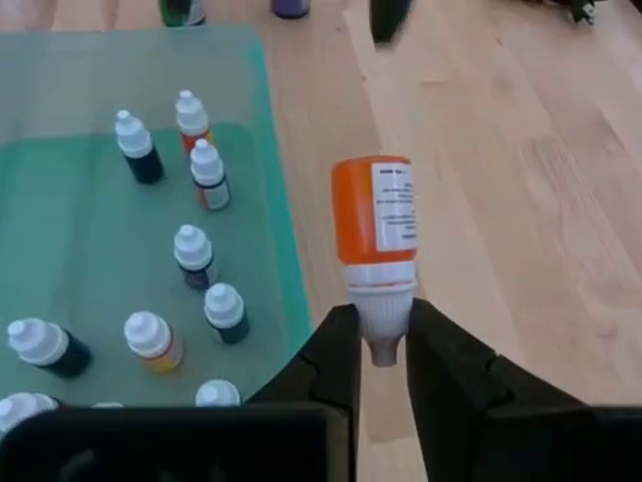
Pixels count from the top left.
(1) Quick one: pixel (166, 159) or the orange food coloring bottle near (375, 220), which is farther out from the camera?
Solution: pixel (166, 159)
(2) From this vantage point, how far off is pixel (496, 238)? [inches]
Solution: 10.4 inches
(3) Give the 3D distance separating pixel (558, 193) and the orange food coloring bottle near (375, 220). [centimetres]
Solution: 24.9 centimetres
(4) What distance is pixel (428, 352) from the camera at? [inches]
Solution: 3.1 inches
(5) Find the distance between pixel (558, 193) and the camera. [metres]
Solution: 0.287 metres
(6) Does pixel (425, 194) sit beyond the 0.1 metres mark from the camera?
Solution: yes
